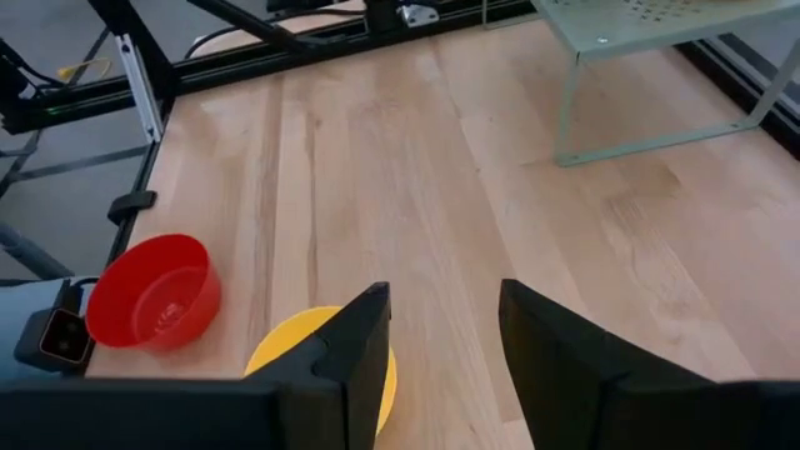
| required lateral move for the red bowl at (154, 300) | Left |
| wrist-cam TCP alignment to the yellow mini bowl at (293, 330) | 0.100 m to the left, 0.141 m down |
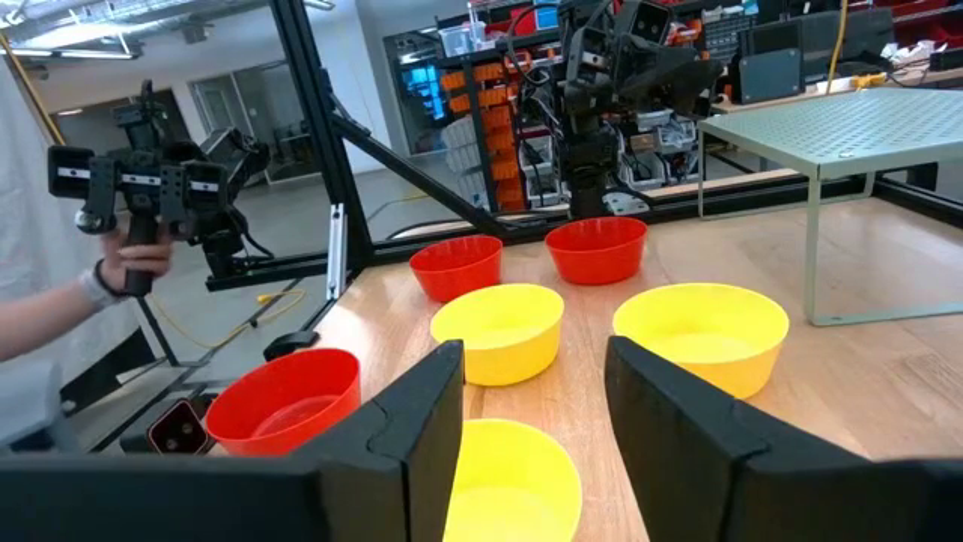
| required lateral move for the yellow bowl at (713, 325) | Right |
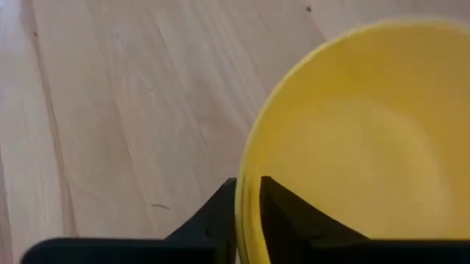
| required lateral move for the plain yellow bowl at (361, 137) | Right |
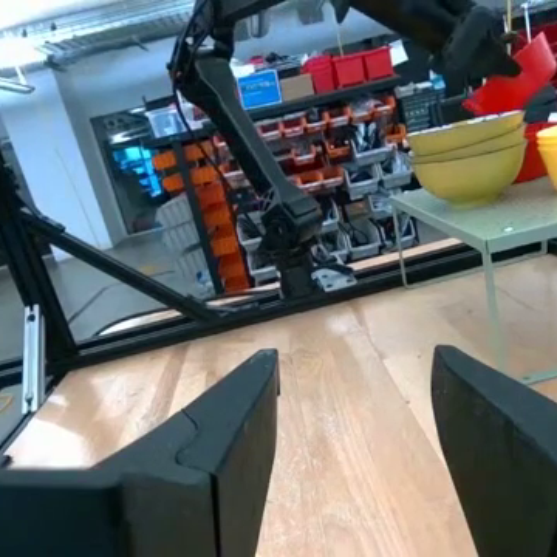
| required lateral move for the plain yellow bowl at (471, 180) | Right |
